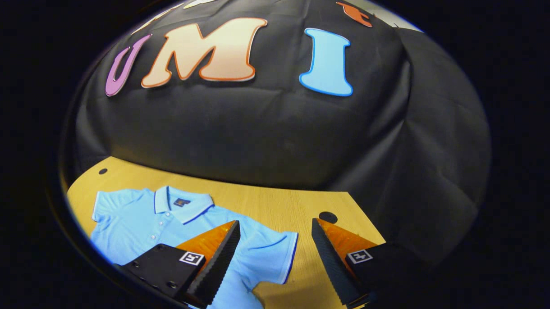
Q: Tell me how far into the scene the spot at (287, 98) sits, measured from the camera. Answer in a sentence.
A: The estimated depth of the spot at (287, 98) from the camera is 13.9 inches.
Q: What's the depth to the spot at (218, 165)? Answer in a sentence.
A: The camera sees the spot at (218, 165) at a depth of 16.1 inches.
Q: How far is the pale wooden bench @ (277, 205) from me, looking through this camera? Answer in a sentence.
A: As far as I can tell, the pale wooden bench @ (277, 205) is 14.5 inches from the camera.
